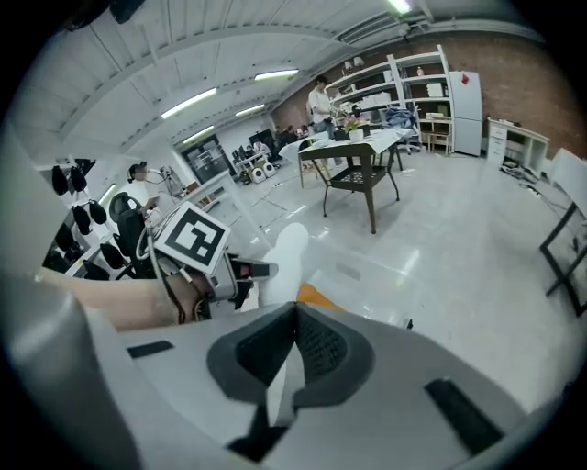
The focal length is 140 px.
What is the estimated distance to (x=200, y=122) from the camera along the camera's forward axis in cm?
356.1

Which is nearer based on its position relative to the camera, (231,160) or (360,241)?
(360,241)

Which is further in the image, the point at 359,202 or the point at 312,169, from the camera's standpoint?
the point at 312,169

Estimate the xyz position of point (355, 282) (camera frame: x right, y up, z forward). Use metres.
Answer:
(0.320, -0.262, 0.705)

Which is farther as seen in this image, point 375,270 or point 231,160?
point 231,160

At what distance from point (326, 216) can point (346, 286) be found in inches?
31.80

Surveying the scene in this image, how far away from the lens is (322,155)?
0.87m

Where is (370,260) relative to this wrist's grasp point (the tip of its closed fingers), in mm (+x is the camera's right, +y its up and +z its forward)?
(320, -58, 444)

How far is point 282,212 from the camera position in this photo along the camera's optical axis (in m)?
1.82

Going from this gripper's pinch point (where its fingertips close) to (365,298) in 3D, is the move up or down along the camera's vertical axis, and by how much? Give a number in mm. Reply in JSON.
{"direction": "down", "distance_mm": 304}

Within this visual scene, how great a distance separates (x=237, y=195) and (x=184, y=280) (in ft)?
2.72

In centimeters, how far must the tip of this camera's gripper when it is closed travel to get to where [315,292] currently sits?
69.1

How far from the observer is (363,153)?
0.64 metres

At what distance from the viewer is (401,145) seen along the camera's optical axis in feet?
6.94

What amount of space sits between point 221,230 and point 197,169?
6.91 metres

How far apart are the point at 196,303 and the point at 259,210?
2186 millimetres

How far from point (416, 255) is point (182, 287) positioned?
1.09m

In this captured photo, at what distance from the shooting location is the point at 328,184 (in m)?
1.19

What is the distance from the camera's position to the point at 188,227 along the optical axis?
124mm

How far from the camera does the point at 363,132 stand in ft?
2.46

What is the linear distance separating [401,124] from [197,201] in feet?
7.47

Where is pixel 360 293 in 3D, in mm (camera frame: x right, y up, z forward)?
(364, -335, 715)

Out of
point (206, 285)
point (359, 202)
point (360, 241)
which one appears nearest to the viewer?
point (206, 285)

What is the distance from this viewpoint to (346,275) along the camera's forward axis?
2.421 ft

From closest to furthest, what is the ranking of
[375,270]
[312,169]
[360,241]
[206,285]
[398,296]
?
[206,285], [375,270], [398,296], [360,241], [312,169]

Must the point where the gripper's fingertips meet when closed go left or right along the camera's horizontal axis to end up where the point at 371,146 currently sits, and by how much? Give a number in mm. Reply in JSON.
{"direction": "right", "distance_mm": 376}

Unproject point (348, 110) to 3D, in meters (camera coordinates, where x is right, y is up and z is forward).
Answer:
(1.298, 3.102, 2.659)
